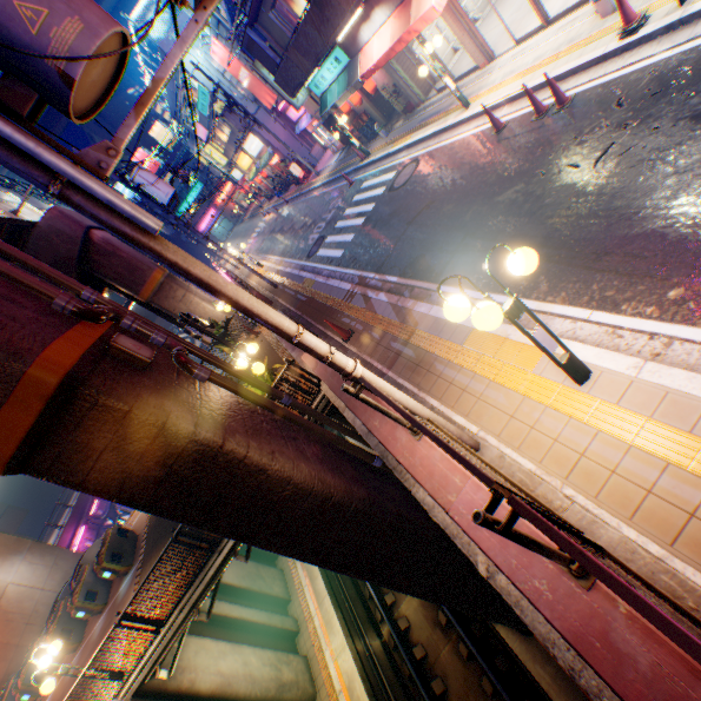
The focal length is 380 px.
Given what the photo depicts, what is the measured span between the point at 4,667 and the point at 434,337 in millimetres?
22524

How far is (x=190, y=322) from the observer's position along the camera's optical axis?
12.3 m

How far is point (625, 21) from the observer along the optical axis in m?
7.38

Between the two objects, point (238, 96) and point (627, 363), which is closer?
point (627, 363)

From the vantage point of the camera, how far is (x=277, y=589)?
52.0 ft

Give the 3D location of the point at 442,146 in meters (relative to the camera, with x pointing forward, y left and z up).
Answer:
(12.59, -3.03, 6.78)

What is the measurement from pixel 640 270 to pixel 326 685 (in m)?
14.9

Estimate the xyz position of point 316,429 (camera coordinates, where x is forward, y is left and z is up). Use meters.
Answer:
(7.10, 0.66, -1.49)

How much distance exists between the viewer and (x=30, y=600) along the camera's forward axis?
18276mm

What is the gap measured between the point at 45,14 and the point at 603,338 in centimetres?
621

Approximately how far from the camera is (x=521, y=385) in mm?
5333

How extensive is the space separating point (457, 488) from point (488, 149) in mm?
9401

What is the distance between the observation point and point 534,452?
4.71 metres

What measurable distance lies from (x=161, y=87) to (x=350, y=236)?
12641mm

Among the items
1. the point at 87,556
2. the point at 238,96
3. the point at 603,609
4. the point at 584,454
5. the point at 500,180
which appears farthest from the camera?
the point at 238,96

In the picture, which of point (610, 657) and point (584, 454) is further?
point (584, 454)

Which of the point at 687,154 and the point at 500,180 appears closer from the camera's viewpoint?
the point at 687,154

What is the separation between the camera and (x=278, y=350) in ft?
44.8

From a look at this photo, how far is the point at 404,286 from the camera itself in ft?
31.9

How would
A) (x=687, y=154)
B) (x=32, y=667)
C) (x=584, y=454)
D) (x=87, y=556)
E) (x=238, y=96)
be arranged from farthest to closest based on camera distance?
(x=238, y=96), (x=87, y=556), (x=32, y=667), (x=687, y=154), (x=584, y=454)

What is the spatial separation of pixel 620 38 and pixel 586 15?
8.18 ft

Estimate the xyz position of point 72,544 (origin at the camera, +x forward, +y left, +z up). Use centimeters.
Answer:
(2722, 2044, -1426)

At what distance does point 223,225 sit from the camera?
78041mm
